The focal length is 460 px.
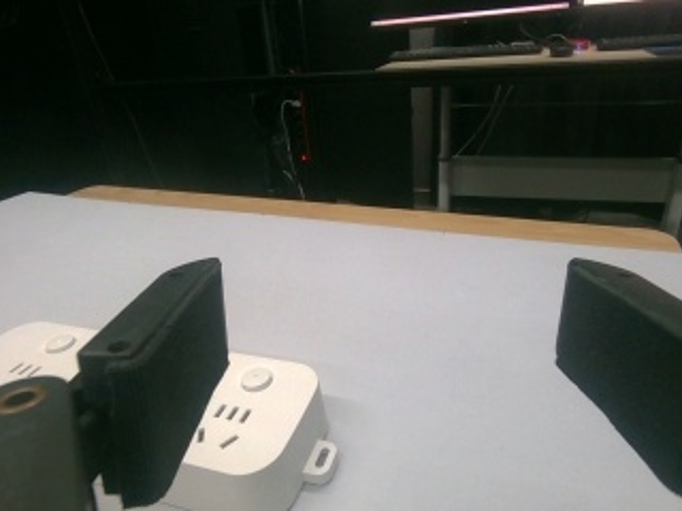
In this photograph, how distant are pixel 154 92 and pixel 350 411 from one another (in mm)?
1278

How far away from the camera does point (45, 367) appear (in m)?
0.248

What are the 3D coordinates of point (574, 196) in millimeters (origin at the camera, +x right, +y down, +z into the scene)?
(847, -213, 1676)

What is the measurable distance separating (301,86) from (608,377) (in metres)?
1.149

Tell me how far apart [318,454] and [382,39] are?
193.4 centimetres

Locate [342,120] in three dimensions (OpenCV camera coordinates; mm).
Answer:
(5, -639, 2187)

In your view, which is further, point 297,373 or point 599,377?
point 297,373

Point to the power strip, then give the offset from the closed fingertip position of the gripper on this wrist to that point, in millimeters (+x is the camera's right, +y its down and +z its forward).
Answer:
(241, 416), offset (-52, 65, 92)

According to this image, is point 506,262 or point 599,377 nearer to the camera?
point 599,377

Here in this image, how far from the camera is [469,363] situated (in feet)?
0.909

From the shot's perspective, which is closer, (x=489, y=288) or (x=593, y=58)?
(x=489, y=288)

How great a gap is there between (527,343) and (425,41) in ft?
5.462

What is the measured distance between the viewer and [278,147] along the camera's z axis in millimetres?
2050

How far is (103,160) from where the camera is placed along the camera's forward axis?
139.5 cm

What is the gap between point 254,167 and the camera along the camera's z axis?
1.766 metres

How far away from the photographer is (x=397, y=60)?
139.3cm

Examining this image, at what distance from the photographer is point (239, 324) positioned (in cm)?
32.7

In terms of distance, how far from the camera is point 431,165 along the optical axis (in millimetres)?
2050
